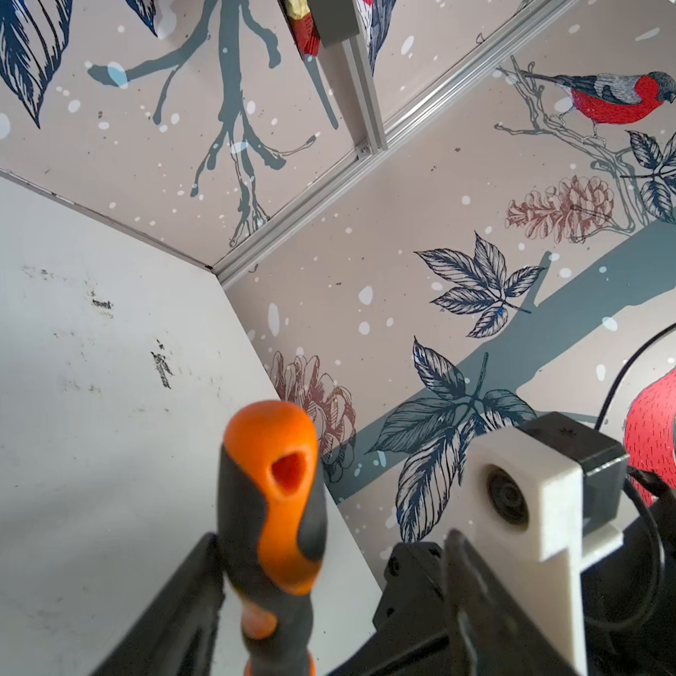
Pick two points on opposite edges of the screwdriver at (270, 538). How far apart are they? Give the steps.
True size: about 2.3 cm
Edges: (218, 540), (325, 537)
Apparent size = sqrt((325 - 218)^2 + (540 - 537)^2) = 107 px
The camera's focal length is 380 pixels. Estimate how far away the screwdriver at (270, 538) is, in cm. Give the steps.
Depth = focal length * true size / apparent size = 380 * 2.3 / 107 = 8.2 cm
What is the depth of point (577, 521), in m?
0.123
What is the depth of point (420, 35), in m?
0.621
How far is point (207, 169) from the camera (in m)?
0.611
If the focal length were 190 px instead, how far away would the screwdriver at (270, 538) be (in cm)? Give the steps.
Depth = focal length * true size / apparent size = 190 * 2.3 / 107 = 4.1 cm
